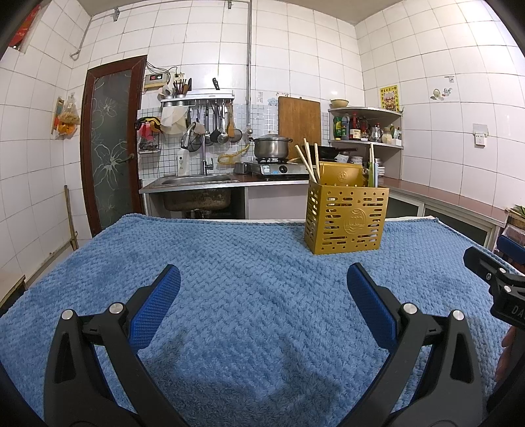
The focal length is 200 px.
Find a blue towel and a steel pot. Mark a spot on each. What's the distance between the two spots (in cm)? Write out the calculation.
Blue towel: at (263, 337), depth: about 18.6 cm
Steel pot: at (272, 146), depth: about 133.4 cm
Difference across the image: about 57.2 cm
Depth difference = 133.4 - 18.6 = 114.8 cm
Total distance = sqrt(difference across the image^2 + depth difference^2) = sqrt(57.2^2 + 114.8^2) = 128.3 cm
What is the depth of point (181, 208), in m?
1.169
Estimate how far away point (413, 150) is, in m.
1.411
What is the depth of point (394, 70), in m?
1.343
